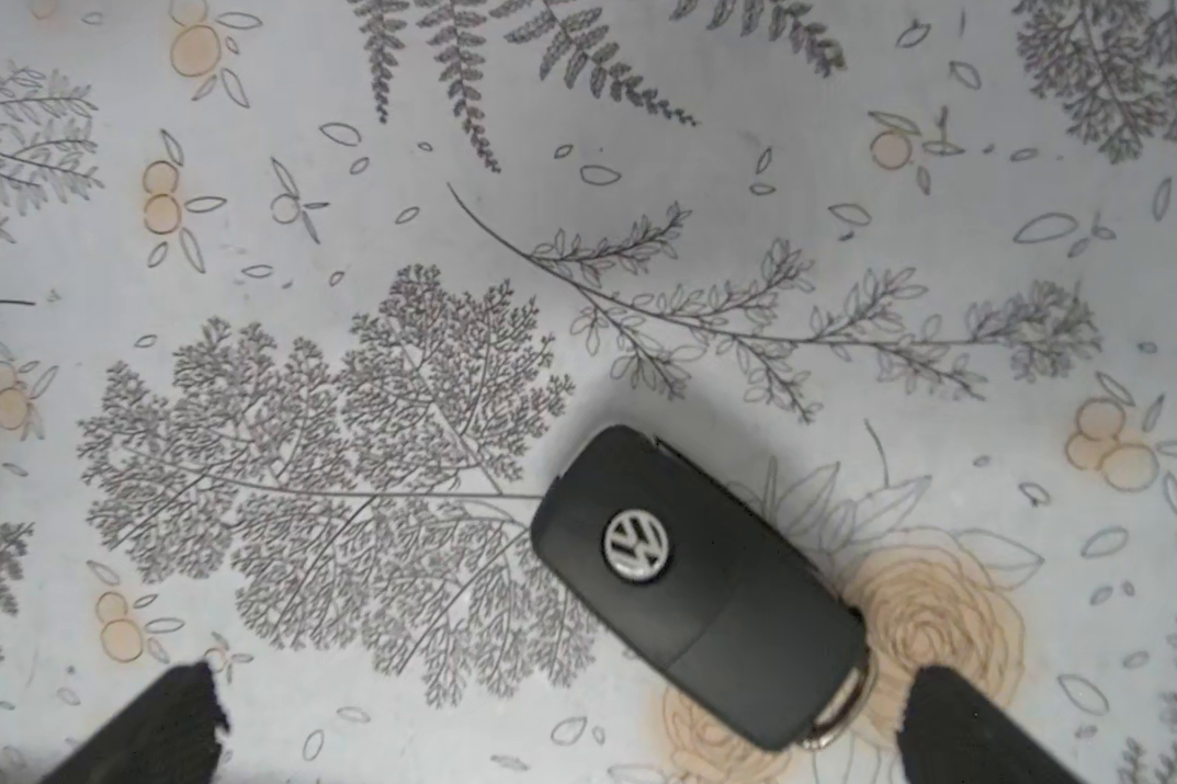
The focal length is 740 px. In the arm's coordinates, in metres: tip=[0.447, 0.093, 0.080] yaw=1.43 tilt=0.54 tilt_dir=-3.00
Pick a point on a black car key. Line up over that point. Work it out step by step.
Black car key: at (711, 595)
Spot straight below the gripper: (601, 585)
Gap right in the image ≈ 0.020 m
Gap up in the image ≈ -0.001 m
Image right, in the arm's axes = (cos(yaw), sin(yaw)) = (cos(1.43), sin(1.43)) = (0.140, 0.990)
Image up, in the arm's axes = (-sin(yaw), cos(yaw)) = (-0.990, 0.140)
Move = gap right × image right + gap up × image up = 0.020 × (0.140, 0.990) + (-0.001) × (-0.990, 0.140) = (0.004, 0.020) m
Goal = tip + move = (0.447, 0.093) + (0.004, 0.020) = (0.451, 0.113) m
Distance to move = √(0.004² + 0.020²) = 0.02040 m
Already lined up (within 0.02 m)? 0.02040 ≥ 0.02, so no
